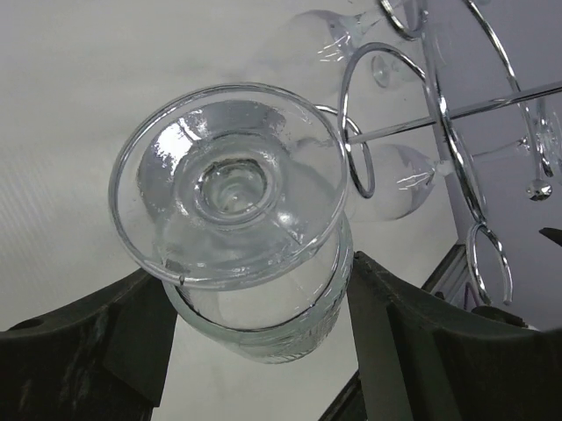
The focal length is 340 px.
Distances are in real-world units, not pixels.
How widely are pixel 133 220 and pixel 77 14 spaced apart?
270mm

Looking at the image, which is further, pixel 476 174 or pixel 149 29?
pixel 476 174

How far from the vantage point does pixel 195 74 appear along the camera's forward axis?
0.34m

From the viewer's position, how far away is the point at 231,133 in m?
0.10

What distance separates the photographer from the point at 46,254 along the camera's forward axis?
0.24 m

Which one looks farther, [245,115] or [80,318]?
[245,115]

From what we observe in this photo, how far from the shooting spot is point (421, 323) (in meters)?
0.07

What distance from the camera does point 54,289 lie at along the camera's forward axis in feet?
0.80

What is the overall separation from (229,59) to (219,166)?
0.32 m

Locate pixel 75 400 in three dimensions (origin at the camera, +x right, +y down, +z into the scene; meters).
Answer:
(-0.045, 0.040, 0.073)

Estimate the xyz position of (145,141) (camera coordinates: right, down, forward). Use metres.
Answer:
(-0.039, -0.021, 0.098)

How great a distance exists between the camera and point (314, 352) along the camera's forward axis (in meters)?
0.42

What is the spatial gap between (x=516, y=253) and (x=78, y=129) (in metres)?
0.86

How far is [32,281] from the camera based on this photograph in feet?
0.77

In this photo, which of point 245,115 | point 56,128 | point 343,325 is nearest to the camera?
point 245,115

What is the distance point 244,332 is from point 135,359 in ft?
0.11

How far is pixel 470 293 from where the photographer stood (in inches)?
32.59
